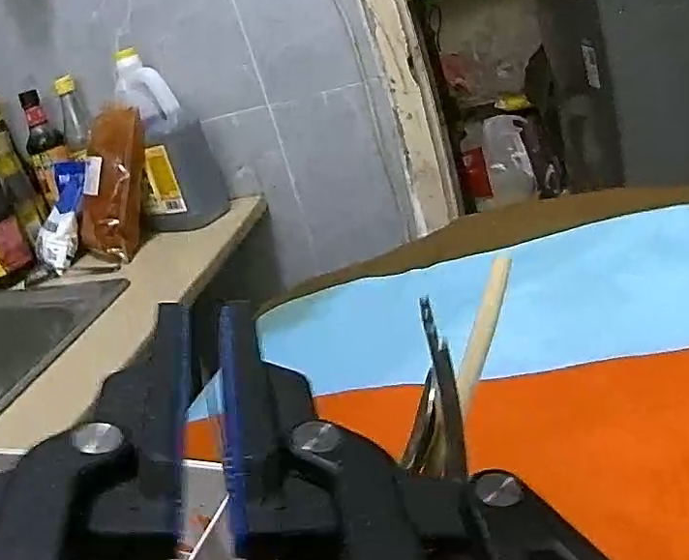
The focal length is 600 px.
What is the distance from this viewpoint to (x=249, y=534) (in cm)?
7.3

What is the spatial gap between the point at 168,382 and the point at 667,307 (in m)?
0.353

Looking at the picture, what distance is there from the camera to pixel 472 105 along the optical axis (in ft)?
6.100

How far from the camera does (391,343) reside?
0.408 metres

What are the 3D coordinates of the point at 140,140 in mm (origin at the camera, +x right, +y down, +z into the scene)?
(-257, -176, 710)

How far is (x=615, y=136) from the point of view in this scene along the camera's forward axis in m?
1.089

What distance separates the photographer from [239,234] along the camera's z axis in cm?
74.1

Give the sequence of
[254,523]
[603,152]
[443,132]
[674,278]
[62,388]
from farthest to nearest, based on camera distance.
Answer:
1. [603,152]
2. [443,132]
3. [62,388]
4. [674,278]
5. [254,523]

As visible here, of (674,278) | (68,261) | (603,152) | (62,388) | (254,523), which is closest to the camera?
(254,523)

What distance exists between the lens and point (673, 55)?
956 mm

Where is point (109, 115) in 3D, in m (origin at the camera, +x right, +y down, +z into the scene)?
(-0.308, -0.215, 0.721)

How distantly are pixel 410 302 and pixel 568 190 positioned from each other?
1.376m

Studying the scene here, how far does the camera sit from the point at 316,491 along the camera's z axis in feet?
0.267

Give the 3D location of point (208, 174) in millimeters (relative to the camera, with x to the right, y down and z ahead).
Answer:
(-180, -139, 767)

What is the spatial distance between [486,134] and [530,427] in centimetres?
149.9

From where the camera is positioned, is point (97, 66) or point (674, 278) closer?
point (674, 278)

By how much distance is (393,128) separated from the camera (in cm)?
76.3

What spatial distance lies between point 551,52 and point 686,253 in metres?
1.175

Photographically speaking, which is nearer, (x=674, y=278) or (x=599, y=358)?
(x=599, y=358)

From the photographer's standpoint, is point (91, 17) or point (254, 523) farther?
point (91, 17)

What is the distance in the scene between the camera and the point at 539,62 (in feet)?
5.069

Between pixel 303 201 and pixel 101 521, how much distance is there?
0.771 metres

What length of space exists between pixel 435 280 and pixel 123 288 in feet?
1.188
